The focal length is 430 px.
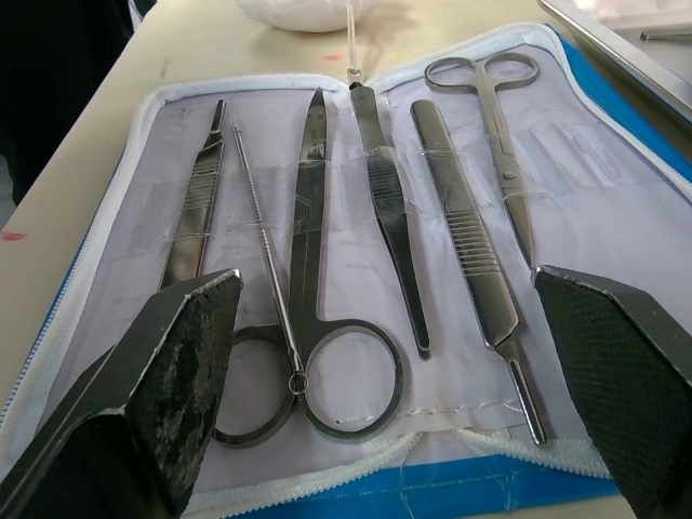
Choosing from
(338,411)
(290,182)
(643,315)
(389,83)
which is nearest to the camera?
(643,315)

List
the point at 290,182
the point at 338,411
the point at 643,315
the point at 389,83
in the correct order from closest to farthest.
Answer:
the point at 643,315 → the point at 338,411 → the point at 290,182 → the point at 389,83

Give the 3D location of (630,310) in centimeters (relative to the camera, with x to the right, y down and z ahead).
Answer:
(4.6, 0.9, 6.8)

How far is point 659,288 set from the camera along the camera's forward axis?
0.101 meters

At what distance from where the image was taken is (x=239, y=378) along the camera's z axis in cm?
9.9

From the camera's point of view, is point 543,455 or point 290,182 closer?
point 543,455

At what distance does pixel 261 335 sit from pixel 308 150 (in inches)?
3.05

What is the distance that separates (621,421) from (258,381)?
0.235ft

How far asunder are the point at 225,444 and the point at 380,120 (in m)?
0.129

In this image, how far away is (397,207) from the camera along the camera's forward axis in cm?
13.0

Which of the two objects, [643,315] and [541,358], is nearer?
[643,315]

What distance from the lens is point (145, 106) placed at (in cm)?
18.6

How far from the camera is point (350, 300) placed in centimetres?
11.0

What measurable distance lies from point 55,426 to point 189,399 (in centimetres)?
1.9

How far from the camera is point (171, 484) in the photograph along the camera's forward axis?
62 mm

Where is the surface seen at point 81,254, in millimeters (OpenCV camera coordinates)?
(-80, 0, 127)

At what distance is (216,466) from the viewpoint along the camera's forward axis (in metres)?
0.085

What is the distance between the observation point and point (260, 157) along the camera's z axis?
0.156m

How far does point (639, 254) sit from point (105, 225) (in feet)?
0.517

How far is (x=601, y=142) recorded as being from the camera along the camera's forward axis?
14.1cm

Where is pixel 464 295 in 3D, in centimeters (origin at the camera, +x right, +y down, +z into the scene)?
(3.0, 1.0, 10.8)

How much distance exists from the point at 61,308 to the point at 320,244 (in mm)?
71

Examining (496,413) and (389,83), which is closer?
(496,413)
